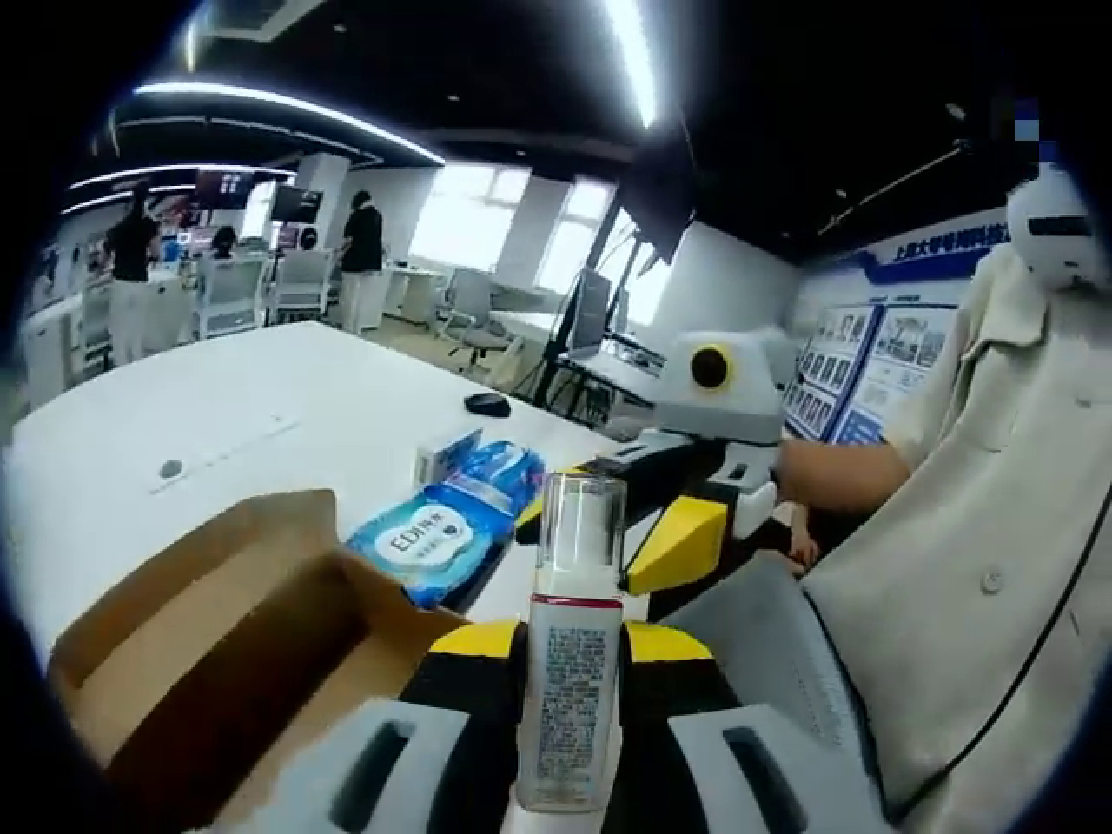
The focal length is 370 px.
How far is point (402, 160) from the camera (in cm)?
361.4
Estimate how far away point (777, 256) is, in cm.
329.3
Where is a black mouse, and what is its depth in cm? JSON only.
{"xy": [489, 403], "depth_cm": 71.8}
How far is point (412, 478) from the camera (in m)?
0.458
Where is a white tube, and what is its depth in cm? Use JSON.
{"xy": [570, 695], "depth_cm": 8.9}
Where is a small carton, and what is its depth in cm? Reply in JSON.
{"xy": [443, 456], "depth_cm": 43.7}
